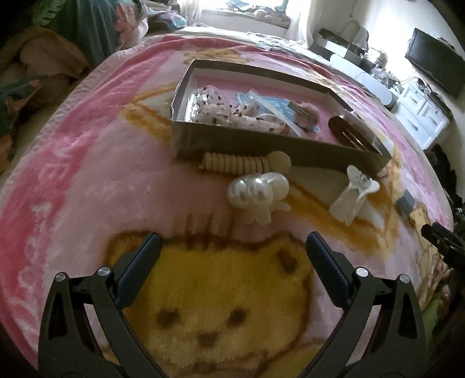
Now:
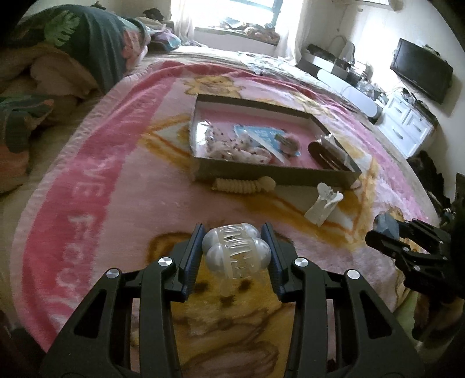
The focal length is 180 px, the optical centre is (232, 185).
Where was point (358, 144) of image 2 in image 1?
[379, 128]
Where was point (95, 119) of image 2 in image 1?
[80, 95]
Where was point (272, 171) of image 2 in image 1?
[285, 144]
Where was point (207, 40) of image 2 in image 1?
[214, 22]
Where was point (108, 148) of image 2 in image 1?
[85, 123]
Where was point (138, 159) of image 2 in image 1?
[113, 132]
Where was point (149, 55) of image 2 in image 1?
[150, 34]
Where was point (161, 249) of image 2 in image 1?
[120, 253]
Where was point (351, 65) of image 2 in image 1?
[364, 52]
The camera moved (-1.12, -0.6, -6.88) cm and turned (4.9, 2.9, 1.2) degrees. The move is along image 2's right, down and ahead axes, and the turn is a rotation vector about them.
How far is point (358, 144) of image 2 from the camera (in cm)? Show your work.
In image 1: (379, 128)
Lens distortion: too large to triangulate
Depth by eye: about 46.9 cm
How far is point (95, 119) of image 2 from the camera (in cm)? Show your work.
In image 1: (80, 95)
Lens distortion: too large to triangulate
Depth by eye: about 27.8 cm
